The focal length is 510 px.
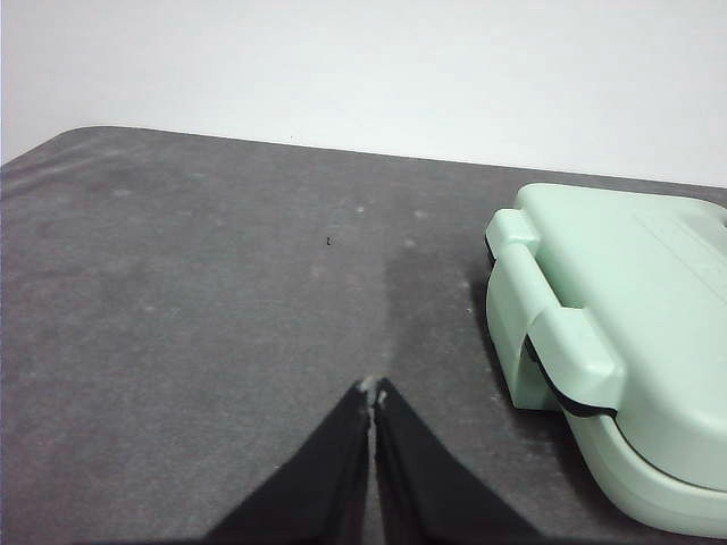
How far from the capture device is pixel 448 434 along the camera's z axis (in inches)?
11.15

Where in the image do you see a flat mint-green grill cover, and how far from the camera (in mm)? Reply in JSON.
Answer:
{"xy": [636, 329], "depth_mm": 234}

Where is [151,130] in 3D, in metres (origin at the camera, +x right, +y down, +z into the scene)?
(-0.294, -0.191, 0.692)

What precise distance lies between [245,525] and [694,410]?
0.186m

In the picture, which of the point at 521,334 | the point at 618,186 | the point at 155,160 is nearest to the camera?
the point at 521,334

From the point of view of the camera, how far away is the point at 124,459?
248mm

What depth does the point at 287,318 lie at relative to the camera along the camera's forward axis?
1.173 ft

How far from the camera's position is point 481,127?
2.285 ft

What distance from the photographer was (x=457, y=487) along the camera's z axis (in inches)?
3.00

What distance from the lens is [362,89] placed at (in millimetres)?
660

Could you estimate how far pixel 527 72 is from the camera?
662 mm

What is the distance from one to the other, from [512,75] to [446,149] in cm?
12.2

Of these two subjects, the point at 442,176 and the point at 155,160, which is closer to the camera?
the point at 155,160

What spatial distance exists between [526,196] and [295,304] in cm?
18.4

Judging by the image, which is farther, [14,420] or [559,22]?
[559,22]

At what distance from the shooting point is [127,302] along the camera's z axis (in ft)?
1.162

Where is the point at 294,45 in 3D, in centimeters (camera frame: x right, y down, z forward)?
(-9.4, -27.8, 63.3)

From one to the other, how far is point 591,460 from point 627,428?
0.033 m
